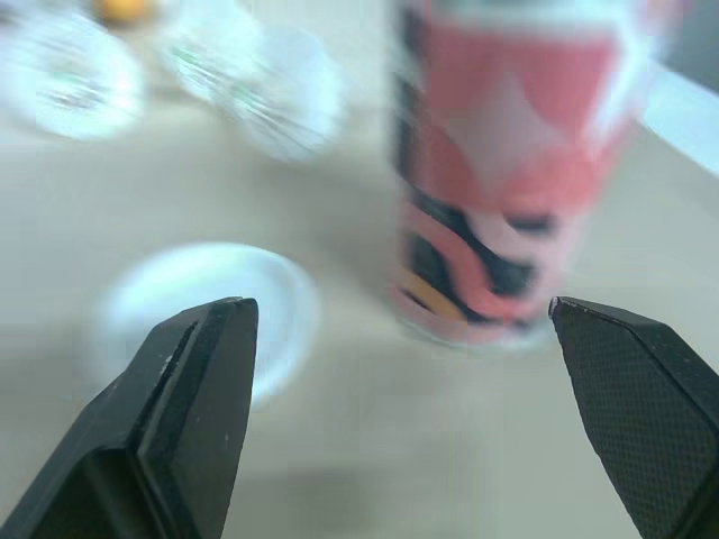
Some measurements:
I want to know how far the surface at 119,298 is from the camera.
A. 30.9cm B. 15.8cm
B
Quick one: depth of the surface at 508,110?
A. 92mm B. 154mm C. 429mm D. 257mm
A
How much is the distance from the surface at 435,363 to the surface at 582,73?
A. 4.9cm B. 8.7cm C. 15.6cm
B
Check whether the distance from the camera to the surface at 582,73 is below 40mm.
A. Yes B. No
B
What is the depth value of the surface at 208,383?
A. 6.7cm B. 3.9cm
A
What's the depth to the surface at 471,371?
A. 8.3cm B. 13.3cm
B
